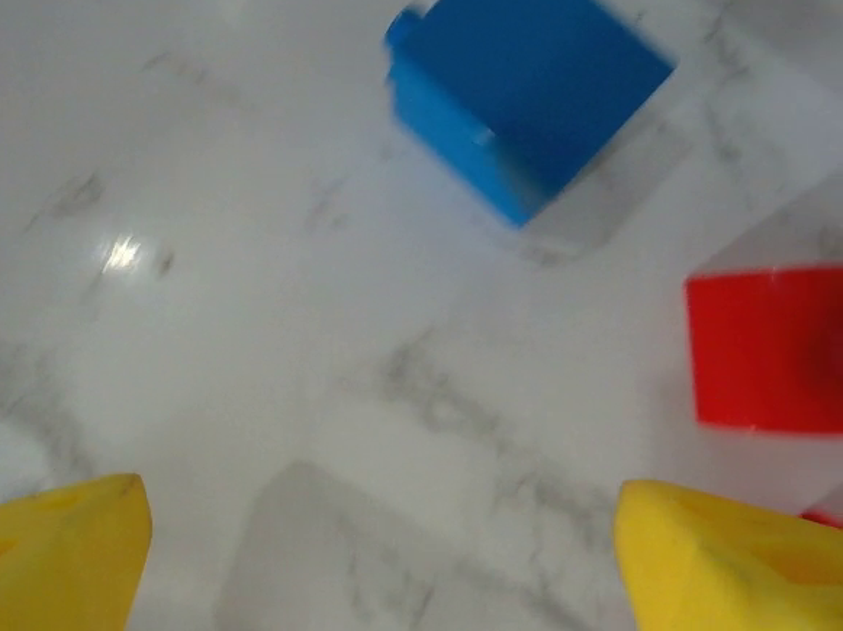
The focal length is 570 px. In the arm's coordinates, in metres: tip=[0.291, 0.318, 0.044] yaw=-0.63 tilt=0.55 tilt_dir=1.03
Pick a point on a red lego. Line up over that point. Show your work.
Red lego: at (763, 348)
Going straight down, the gripper lands at: (391, 470)
Error right in the picture ~ 0.071 m
Error up in the picture ~ 0.026 m
Picture right, in the arm's axes = (cos(yaw), sin(yaw)) = (cos(-0.63), sin(-0.63)) = (0.808, -0.589)
Picture up, in the arm's axes = (-sin(yaw), cos(yaw)) = (0.589, 0.808)
Move = error right * picture right + error up * picture up = 0.071 * (0.808, -0.589) + 0.026 * (0.589, 0.808) = (0.073, -0.021) m
Goal = tip + move = (0.291, 0.318) + (0.073, -0.021) = (0.364, 0.297) m
Distance to move = sqrt(0.073**2 + (-0.021)**2) = 0.076 m
Lined up already (within 0.02 m)? 0.076 >= 0.02, so no
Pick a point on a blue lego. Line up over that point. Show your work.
Blue lego: at (531, 73)
Going straight down, the gripper lands at: (391, 470)
Error right in the picture ~ 0.025 m
Error up in the picture ~ 0.073 m
Picture right, in the arm's axes = (cos(yaw), sin(yaw)) = (cos(-0.63), sin(-0.63)) = (0.808, -0.589)
Picture up, in the arm's axes = (-sin(yaw), cos(yaw)) = (0.589, 0.808)
Move = error right * picture right + error up * picture up = 0.025 * (0.808, -0.589) + 0.073 * (0.589, 0.808) = (0.063, 0.044) m
Goal = tip + move = (0.291, 0.318) + (0.063, 0.044) = (0.354, 0.362) m
Distance to move = sqrt(0.063**2 + 0.044**2) = 0.077 m
Lined up already (within 0.02 m)? 0.077 >= 0.02, so no
